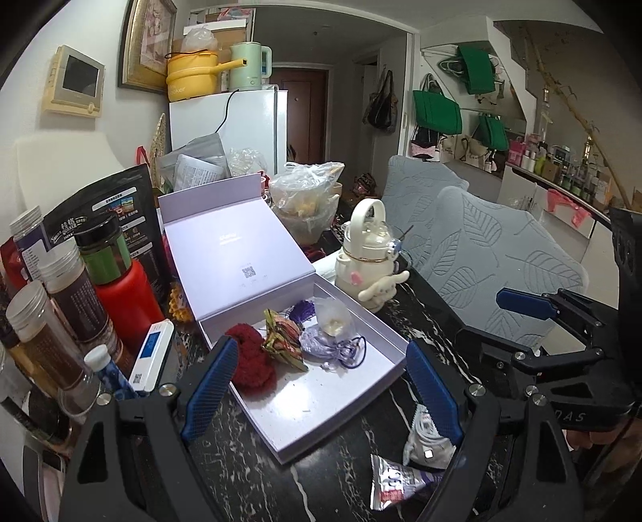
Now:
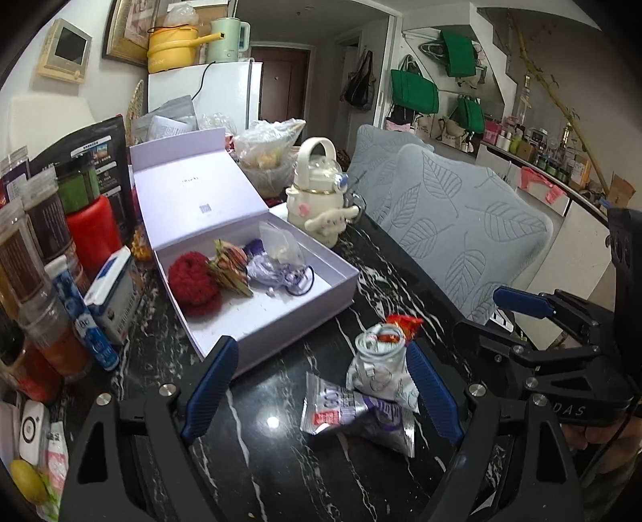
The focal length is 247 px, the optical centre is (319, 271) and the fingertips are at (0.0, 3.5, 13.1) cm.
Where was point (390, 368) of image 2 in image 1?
[444, 445]
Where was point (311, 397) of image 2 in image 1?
[376, 478]
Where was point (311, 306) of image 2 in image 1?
[371, 389]
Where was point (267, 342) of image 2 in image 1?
[328, 424]
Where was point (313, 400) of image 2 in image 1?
[378, 479]
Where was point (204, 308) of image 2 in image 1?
[261, 388]
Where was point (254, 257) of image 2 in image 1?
[305, 327]
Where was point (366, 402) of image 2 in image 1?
[423, 478]
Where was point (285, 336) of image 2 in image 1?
[345, 415]
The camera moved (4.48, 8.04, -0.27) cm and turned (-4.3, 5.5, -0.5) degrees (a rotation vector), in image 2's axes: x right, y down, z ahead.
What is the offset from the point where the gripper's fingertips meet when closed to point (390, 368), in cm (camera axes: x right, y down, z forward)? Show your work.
Match in image 1: (444, 445)
Lens distortion: too large to triangulate
Depth by eye: about 22.6 cm
Right of the camera: about 7.1 cm
Down from the camera: about 9.7 cm
From the fingertips = (right, down, depth) - fingertips = (7.1, 9.7, 22.6) - (0.0, 3.5, 13.1) = (7.1, 6.2, 9.5) cm
Between the fingers? no
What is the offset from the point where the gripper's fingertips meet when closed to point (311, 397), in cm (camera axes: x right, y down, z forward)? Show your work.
Match in image 1: (376, 478)
Lens distortion: too large to triangulate
Depth by eye: about 19.7 cm
Right of the camera: about -0.7 cm
Down from the camera: about 11.1 cm
From the fingertips = (right, down, depth) - fingertips = (-0.7, 11.1, 19.7) - (0.0, 3.5, 13.1) = (-0.7, 7.6, 6.6) cm
Between the fingers? no
